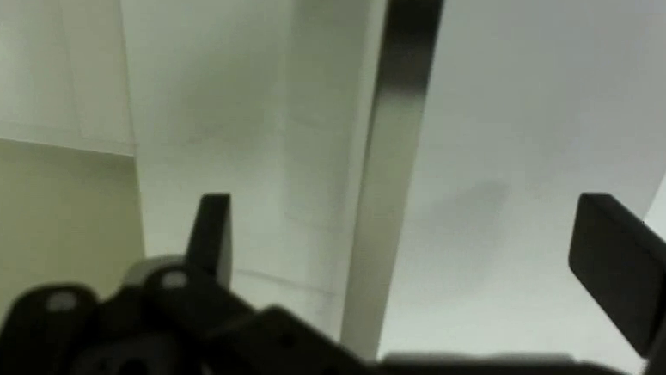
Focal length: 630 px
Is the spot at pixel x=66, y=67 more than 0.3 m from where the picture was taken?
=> yes
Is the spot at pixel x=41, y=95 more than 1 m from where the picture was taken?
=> no
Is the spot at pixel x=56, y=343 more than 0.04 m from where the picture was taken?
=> yes
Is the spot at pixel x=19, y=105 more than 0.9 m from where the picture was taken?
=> no
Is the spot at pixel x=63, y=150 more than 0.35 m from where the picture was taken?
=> yes
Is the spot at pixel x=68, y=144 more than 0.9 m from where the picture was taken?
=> no
